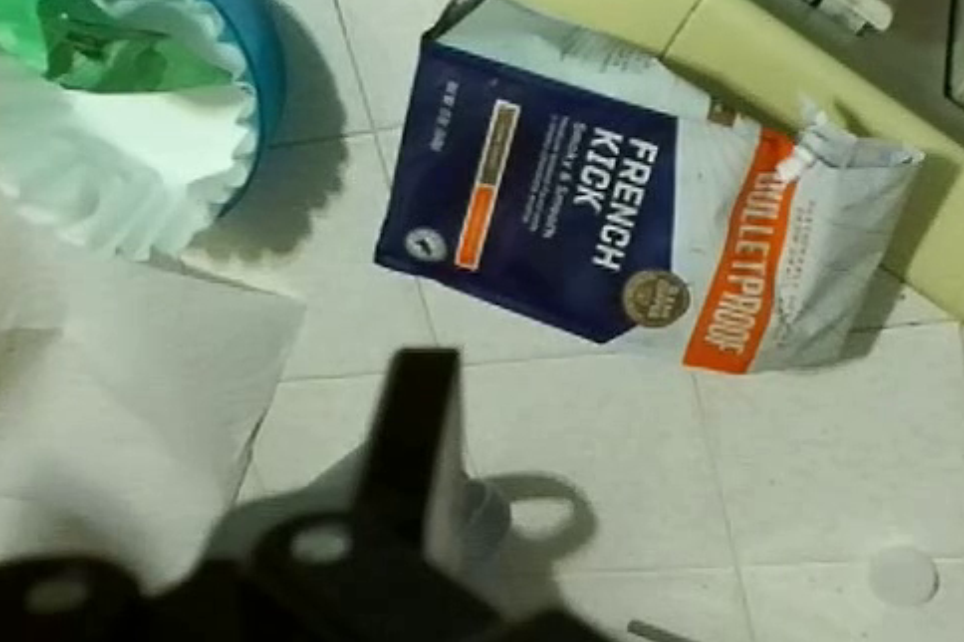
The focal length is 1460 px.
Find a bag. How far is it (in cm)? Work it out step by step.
Location: (674, 230)
Edges: (406, 118), (869, 285)
Size in pixels = √((869 - 406)² + (285 - 118)²) = 492 px
Real size ≈ 17.2 cm
Distance from the camera = focal length × real size / size in pixels = 1460 × 17.2 / 492 = 51.0 cm
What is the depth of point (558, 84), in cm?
48.8
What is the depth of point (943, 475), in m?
0.595
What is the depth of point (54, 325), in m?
0.676
